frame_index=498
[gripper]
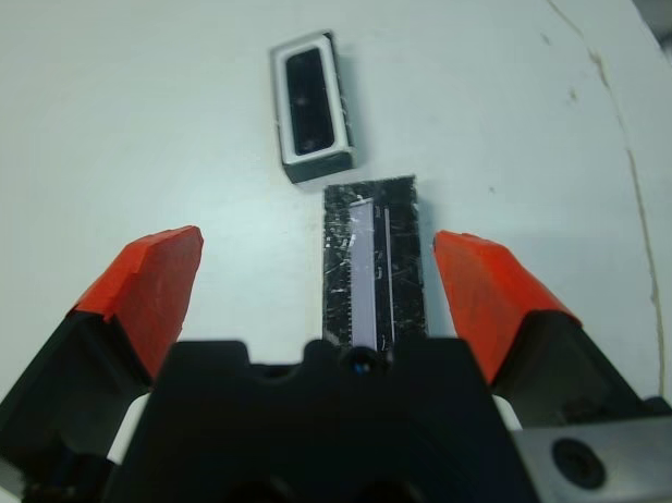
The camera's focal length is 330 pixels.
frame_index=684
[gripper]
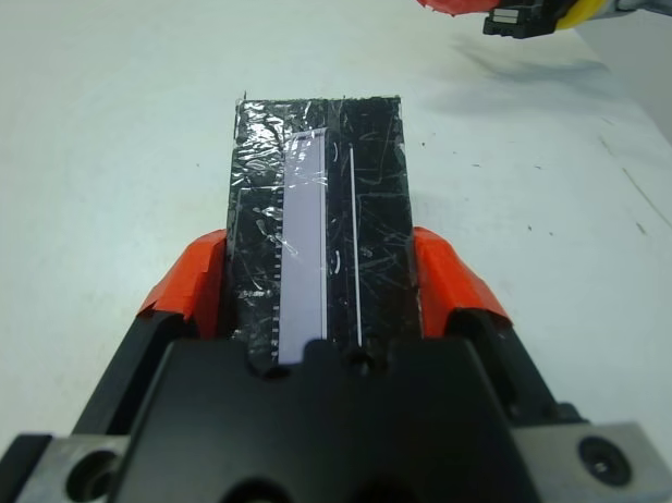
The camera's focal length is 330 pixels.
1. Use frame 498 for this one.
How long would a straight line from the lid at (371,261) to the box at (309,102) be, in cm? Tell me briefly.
11.9 cm or so.
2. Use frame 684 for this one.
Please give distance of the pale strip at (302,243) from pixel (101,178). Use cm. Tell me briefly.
Roughly 12.5 cm in a straight line.
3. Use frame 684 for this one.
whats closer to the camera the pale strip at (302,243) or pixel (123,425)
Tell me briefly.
Pixel (123,425) sits closer.
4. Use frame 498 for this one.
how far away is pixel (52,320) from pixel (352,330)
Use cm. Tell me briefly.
Just about 26.1 cm.
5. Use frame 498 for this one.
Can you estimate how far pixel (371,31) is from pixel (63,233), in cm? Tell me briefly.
Best guess: 31.3 cm.
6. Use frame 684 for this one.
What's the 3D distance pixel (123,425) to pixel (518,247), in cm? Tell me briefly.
~15.5 cm
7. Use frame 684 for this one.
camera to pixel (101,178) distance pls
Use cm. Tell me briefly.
That's 16.1 cm.
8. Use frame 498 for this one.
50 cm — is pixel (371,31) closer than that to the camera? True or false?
true
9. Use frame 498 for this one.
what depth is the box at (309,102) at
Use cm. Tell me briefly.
I'd say 22.4 cm.
